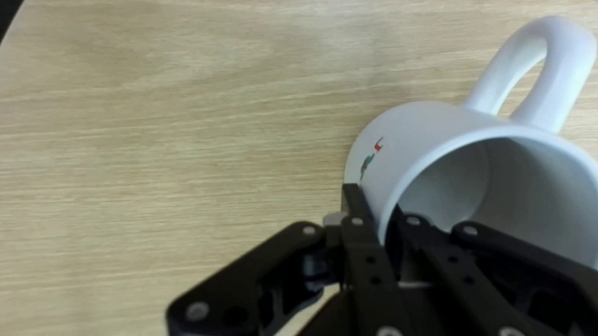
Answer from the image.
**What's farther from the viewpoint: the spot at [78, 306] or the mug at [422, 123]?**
spot at [78, 306]

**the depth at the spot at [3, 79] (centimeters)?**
22.6

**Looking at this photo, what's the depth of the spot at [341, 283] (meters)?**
0.121

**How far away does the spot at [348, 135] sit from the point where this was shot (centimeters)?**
22.8

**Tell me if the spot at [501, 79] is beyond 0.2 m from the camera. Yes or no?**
no

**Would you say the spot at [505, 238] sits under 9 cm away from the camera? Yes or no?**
no

